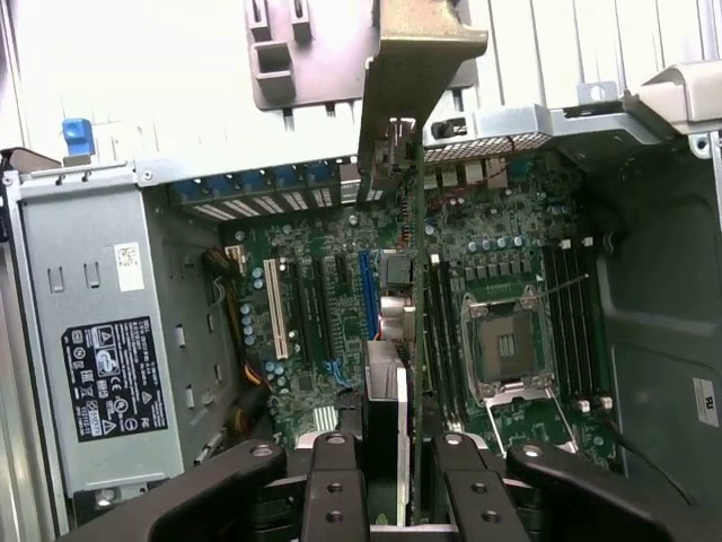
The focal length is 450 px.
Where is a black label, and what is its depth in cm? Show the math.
Pixel: (111, 364)
Opposite edges: (104, 323), (123, 435)
Size in pixels = √((123 - 104)² + (435 - 323)²) = 114 px
Real size ≈ 6.3 cm
Distance from the camera = focal length · real size / size in pixels = 450 · 6.3 / 114 = 24.9 cm
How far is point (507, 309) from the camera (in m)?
0.397
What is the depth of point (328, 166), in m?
0.278
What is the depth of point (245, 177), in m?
0.271
